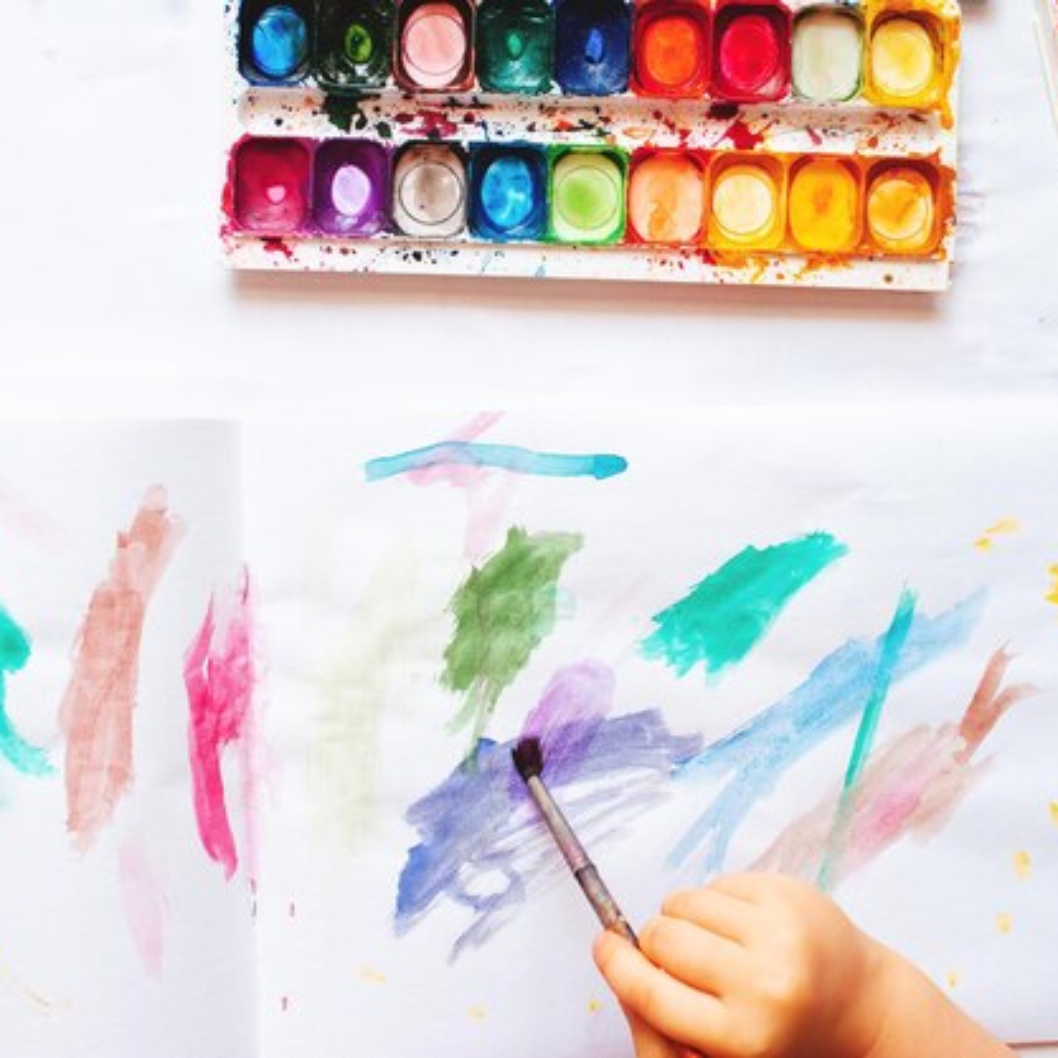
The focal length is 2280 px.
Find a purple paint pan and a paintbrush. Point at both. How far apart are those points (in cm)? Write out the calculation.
Purple paint pan: pixel (351, 189), depth: about 55.8 cm
Paintbrush: pixel (569, 838), depth: about 54.8 cm
Gap across the image: about 16.6 cm
Depth gap = 55.8 - 54.8 = 1.0 cm
Distance = sqrt(gap across the image^2 + depth gap^2) = sqrt(16.6^2 + 1.0^2) = 16.6 cm
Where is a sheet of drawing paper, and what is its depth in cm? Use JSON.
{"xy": [704, 701], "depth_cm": 57.3}
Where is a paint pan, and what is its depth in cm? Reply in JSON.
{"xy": [272, 186], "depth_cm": 55.7}
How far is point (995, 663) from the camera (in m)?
0.577
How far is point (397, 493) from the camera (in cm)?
56.4
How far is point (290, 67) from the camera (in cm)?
55.0
